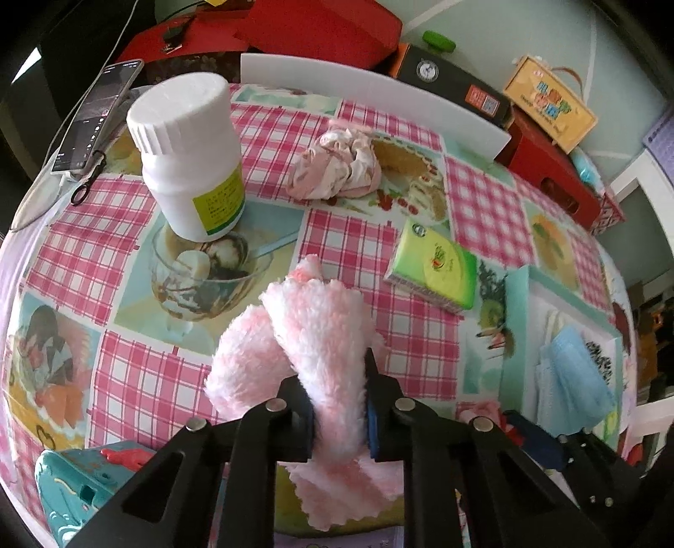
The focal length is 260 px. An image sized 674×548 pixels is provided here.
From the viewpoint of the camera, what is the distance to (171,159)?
8.6 cm

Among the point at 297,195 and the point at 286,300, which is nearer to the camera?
the point at 286,300

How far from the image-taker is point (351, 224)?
0.610ft

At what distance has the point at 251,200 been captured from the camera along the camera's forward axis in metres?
0.18

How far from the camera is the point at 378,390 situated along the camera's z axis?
0.09m

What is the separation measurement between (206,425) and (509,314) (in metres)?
0.22

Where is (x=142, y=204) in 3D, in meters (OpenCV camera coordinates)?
(-0.155, -0.069, 0.157)

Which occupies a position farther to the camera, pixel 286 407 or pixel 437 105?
pixel 437 105

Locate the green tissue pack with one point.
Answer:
(434,270)

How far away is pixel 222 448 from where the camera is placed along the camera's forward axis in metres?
0.06

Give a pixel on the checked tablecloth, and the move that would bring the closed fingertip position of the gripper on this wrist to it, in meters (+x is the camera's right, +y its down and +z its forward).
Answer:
(358, 236), offset (0.016, -0.073, 0.053)

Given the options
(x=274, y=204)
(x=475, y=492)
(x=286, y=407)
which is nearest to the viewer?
(x=475, y=492)

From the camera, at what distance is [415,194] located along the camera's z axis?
8.29 inches

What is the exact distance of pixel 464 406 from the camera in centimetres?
15.2

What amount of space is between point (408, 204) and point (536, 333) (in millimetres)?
170

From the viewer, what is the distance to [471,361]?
166 millimetres

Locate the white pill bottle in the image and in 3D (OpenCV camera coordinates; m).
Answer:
(189, 156), at (-0.065, -0.059, 0.090)

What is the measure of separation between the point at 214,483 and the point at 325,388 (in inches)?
1.99

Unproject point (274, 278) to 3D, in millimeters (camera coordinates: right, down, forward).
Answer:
(-39, -7, 160)

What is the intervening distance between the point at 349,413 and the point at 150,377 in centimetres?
12.2

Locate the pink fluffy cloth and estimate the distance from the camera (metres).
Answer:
(303, 350), 0.094 metres
